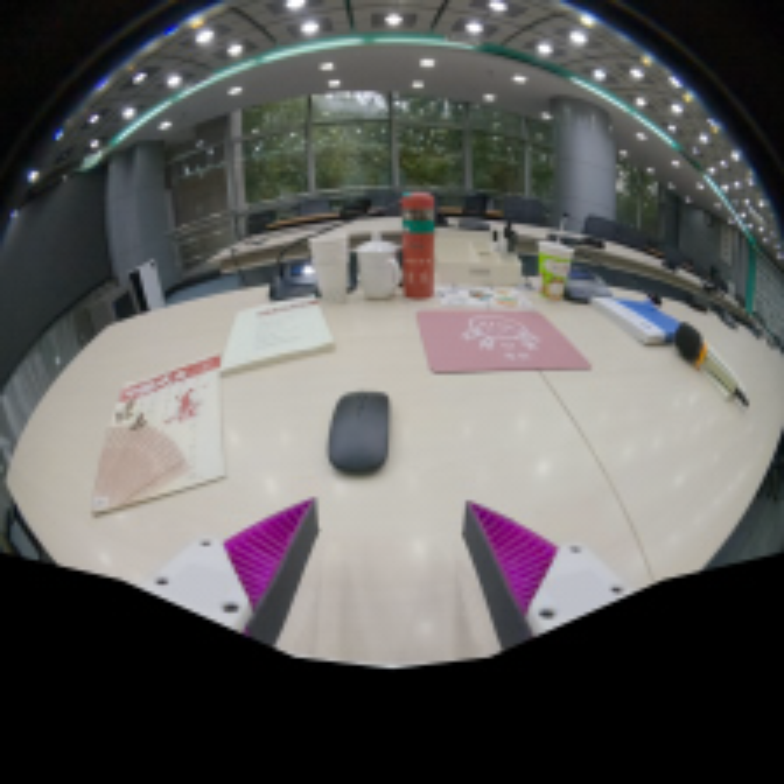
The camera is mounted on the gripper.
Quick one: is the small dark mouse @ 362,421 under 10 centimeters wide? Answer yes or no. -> Yes.
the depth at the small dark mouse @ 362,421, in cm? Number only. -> 29.4
